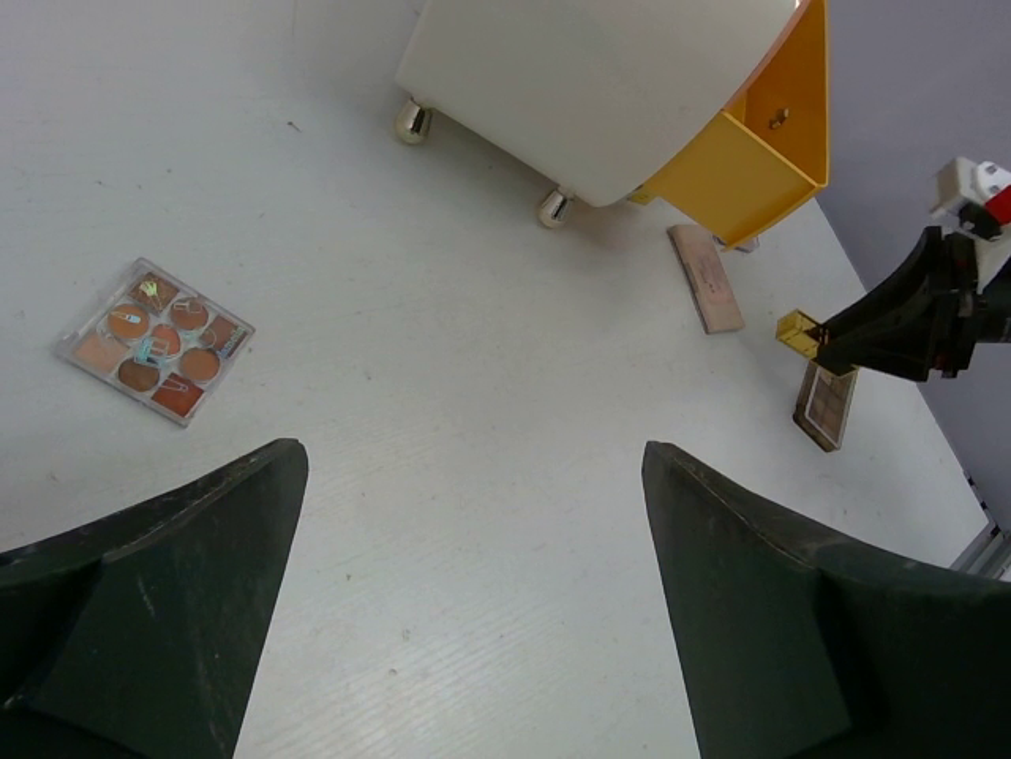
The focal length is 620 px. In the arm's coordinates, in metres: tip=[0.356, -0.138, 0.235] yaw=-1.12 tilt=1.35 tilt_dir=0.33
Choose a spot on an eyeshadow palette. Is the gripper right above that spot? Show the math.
Eyeshadow palette: at (160, 340)
Spot straight below the gripper: (288, 571)
Offset right in the picture ≈ -0.084 m
Offset up in the picture ≈ 0.109 m
Picture right, in the arm's axes = (cos(yaw), sin(yaw)) = (cos(-1.12), sin(-1.12)) = (0.436, -0.900)
Picture up, in the arm's axes = (-sin(yaw), cos(yaw)) = (0.900, 0.436)
Move = offset right × picture right + offset up × picture up = -0.084 × (0.436, -0.900) + 0.109 × (0.900, 0.436) = (0.061, 0.123) m
New position = tip + move = (0.356, -0.138) + (0.061, 0.123) = (0.417, -0.015) m
Distance to move = √(0.061² + 0.123²) = 0.137 m
Lined up (within 0.02 m)? 0.137 ≥ 0.02, so no
